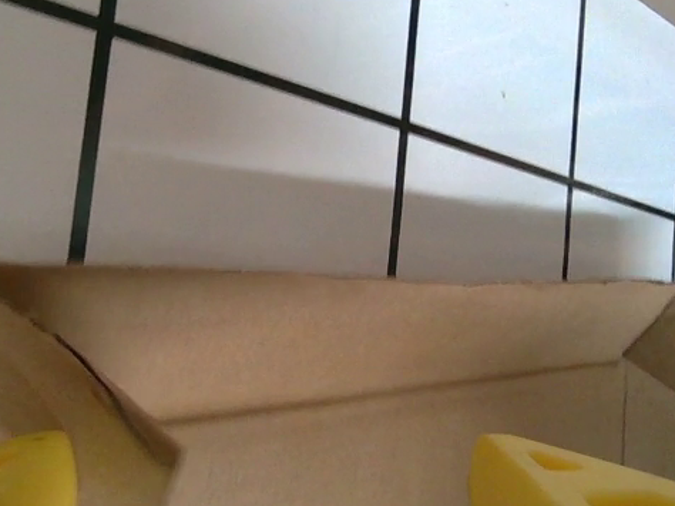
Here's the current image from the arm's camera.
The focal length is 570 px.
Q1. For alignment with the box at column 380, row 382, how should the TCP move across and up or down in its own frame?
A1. Move the gripper 3.6 centimeters right and 4.4 centimeters down.

